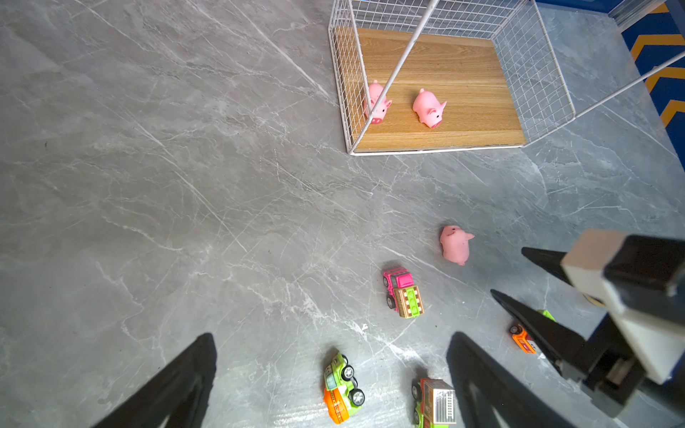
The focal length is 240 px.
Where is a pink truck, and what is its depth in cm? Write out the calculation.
Location: (403, 297)
Edges: (386, 298), (418, 288)
Apparent size = √((418 − 386)² + (298 − 288)²) = 34 px
Real size ≈ 4.0 cm
Distance from the camera = focal length × real size ÷ apparent size = 240 × 4.0 ÷ 34 = 28.2 cm
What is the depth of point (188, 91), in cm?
30.0
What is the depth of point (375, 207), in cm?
31.7
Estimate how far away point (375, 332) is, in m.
0.280
